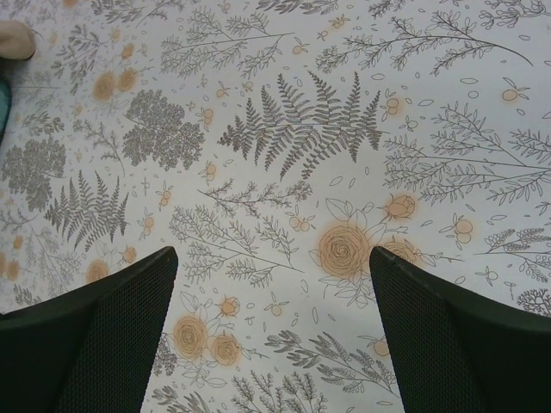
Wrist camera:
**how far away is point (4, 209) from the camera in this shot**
492mm

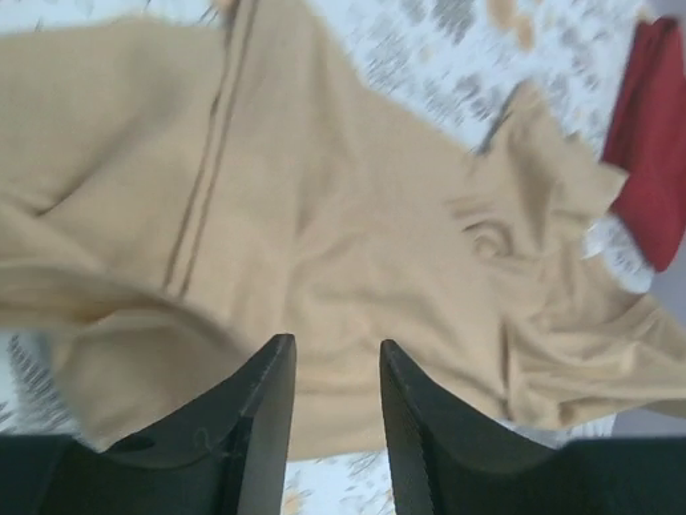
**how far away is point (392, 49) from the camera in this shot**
326mm

